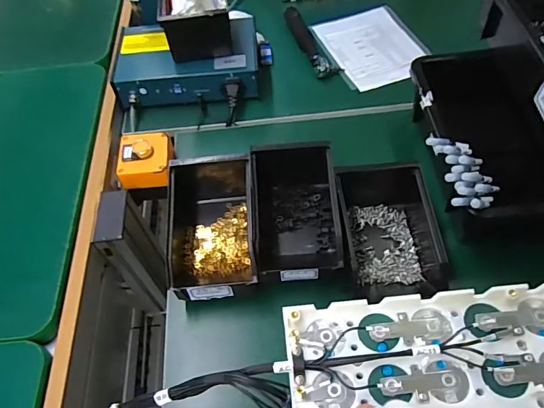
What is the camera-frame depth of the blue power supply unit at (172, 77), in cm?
69.5
